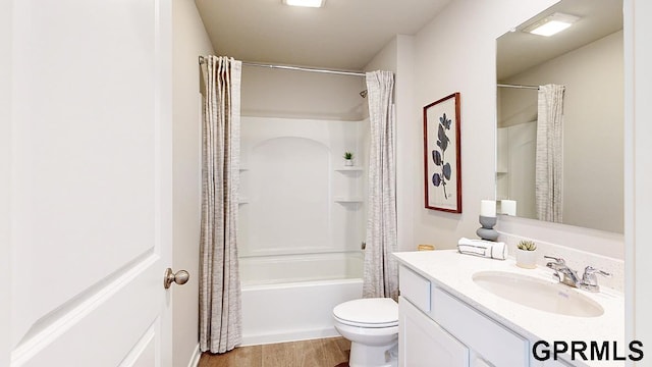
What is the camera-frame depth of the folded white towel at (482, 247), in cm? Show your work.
Opposite edges: (457, 245), (507, 251)
Physical span parallel to the image plane ~ 26.3 cm
Span in pixels = sqrt((507 - 457)**2 + (251 - 245)**2) = 50 px
Focal length ~ 310 px
Distance = focal length * physical span / span in pixels = 310 * 26.3 / 50 = 163.1 cm
